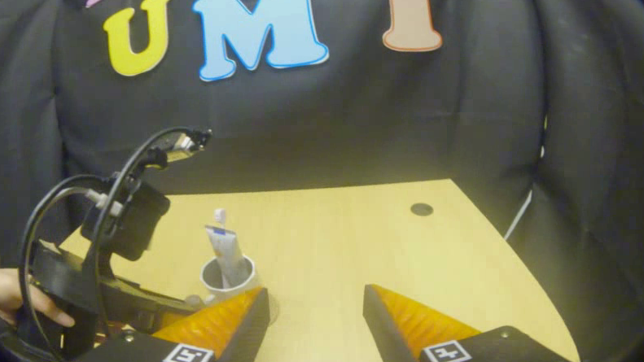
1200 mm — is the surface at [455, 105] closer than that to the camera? yep
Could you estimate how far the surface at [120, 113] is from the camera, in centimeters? approximately 65.5 cm
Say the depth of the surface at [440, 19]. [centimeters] approximately 45.8 cm
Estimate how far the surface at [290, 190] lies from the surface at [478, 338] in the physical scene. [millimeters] approximately 678 mm
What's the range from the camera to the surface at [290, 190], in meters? approximately 0.729 m
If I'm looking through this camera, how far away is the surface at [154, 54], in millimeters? approximately 575 mm
